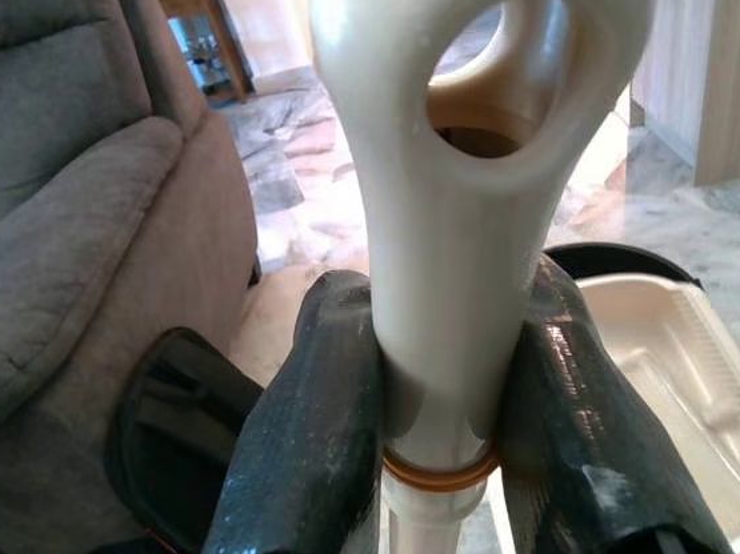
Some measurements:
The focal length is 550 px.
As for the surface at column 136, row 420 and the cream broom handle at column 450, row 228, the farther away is the surface at column 136, row 420.
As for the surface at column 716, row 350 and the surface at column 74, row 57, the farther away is the surface at column 74, row 57.
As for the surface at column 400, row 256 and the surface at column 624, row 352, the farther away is the surface at column 624, row 352.
